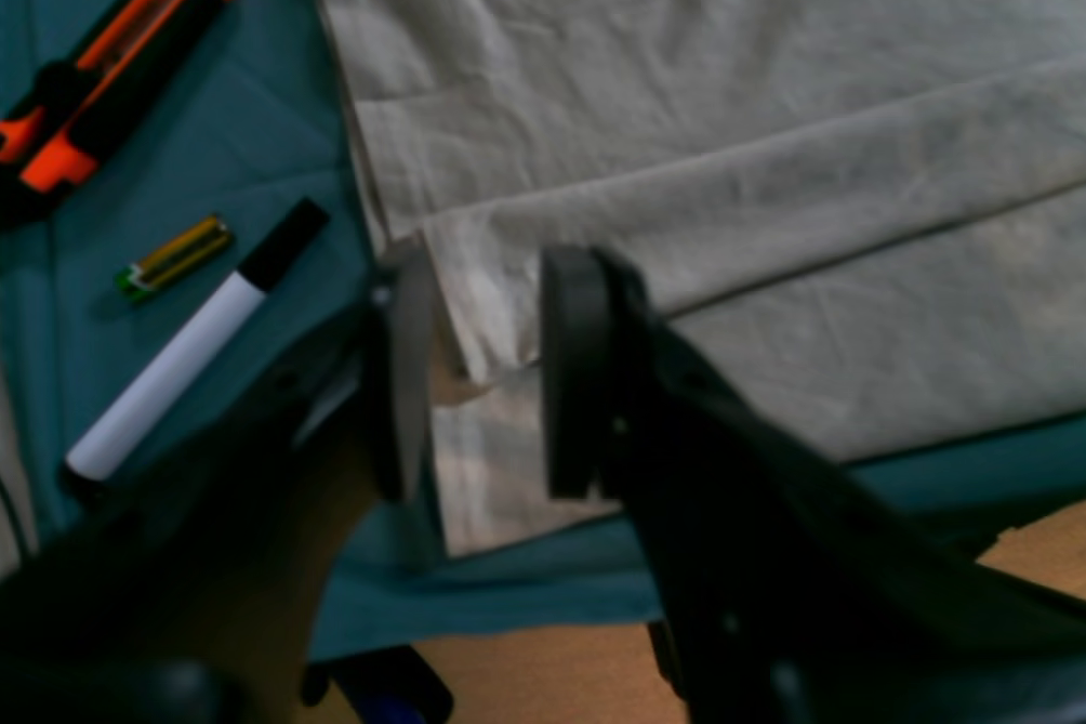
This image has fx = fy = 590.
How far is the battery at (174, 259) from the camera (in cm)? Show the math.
Physical size: about 5.0 cm
Endpoints: (122, 293), (226, 227)
Apparent size = sqrt((226 - 122)^2 + (293 - 227)^2) = 123 px
Depth = focal length * physical size / apparent size = 590 * 5.0 / 123 = 24.0 cm
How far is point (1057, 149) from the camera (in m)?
0.217
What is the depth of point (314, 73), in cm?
25.3
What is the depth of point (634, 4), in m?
0.238
